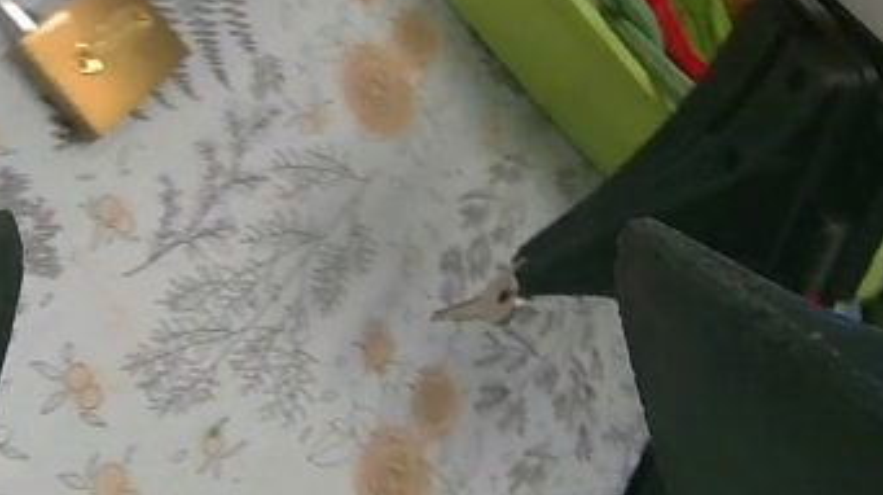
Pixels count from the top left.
1. Is the padlock @ (104, 50) less than 100 millimetres from the gripper's fingertips?
No.
